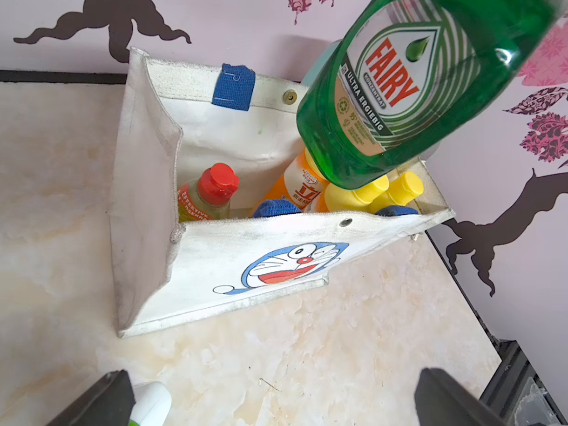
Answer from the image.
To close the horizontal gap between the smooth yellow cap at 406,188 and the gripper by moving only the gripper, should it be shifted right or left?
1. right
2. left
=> 1
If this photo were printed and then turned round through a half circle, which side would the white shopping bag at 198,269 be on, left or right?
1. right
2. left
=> 1
